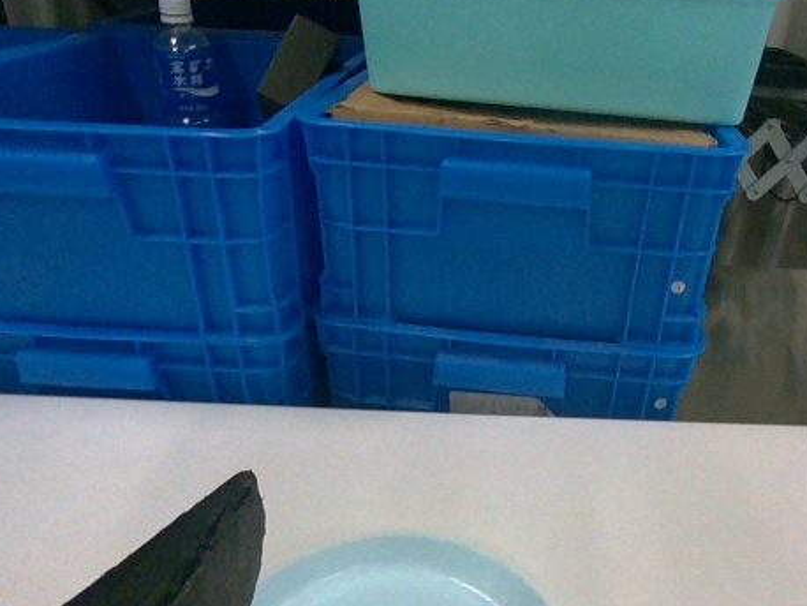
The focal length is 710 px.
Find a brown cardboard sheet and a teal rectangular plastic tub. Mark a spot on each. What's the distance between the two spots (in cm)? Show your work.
Brown cardboard sheet: pixel (513, 117), depth ≈ 55.3 cm
Teal rectangular plastic tub: pixel (557, 29), depth ≈ 51.4 cm
Difference in the image plane ≈ 6.1 cm
Depth difference = 55.3 - 51.4 = 3.9 cm
Straight-line distance = √(difference in the image plane² + depth difference²) = √(6.1² + 3.9²) = 7.2 cm
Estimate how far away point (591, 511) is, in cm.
46.3
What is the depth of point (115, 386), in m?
0.533
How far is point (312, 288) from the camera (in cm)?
56.0
